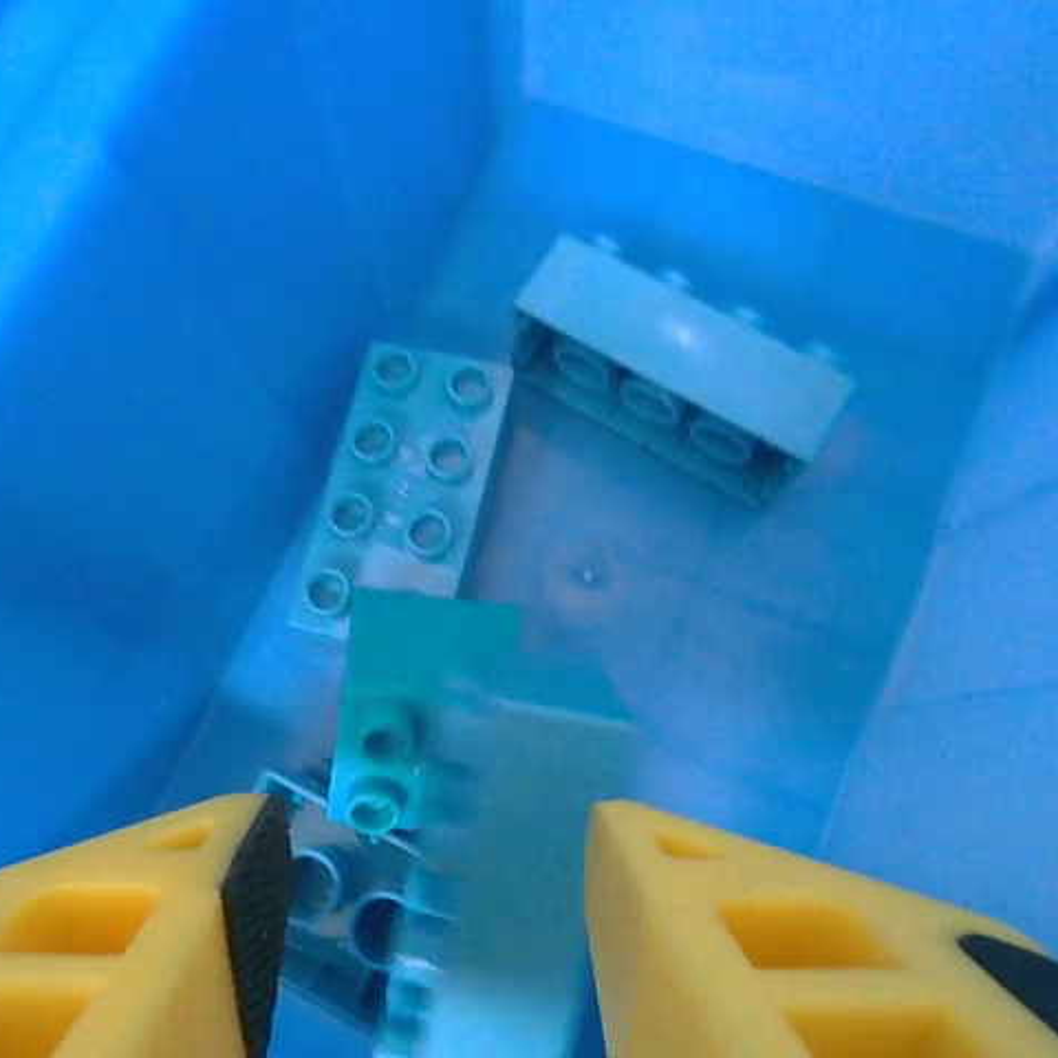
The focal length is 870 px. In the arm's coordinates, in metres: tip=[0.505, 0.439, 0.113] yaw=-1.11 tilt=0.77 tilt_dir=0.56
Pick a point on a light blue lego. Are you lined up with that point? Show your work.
Light blue lego: pixel (417, 452)
Where the gripper would land if lowered straight down: (441, 834)
Gap right in the image ≈ -0.009 m
Gap up in the image ≈ 0.072 m
Image right, in the arm's axes = (cos(yaw), sin(yaw)) = (cos(-1.11), sin(-1.11)) = (0.445, -0.896)
Image up, in the arm's axes = (-sin(yaw), cos(yaw)) = (0.896, 0.445)
Move = gap right × image right + gap up × image up = -0.009 × (0.445, -0.896) + 0.072 × (0.896, 0.445) = (0.061, 0.040) m
Goal = tip + move = (0.505, 0.439) + (0.061, 0.040) = (0.566, 0.479) m
Length of the move = √(0.061² + 0.040²) = 0.073 m
Lined up (within 0.02 m)? 0.073 ≥ 0.02, so no
